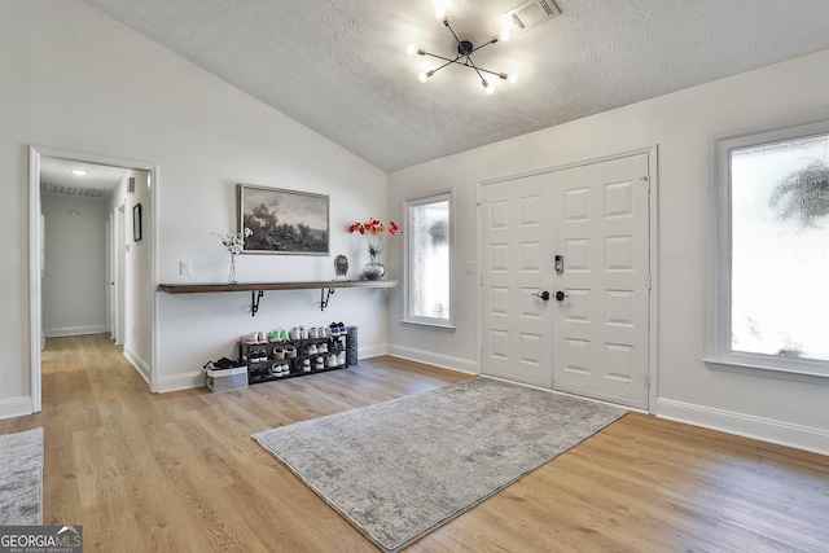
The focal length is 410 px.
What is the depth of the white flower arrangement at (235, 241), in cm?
409.8
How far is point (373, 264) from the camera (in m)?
5.062
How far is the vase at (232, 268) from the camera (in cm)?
417.6
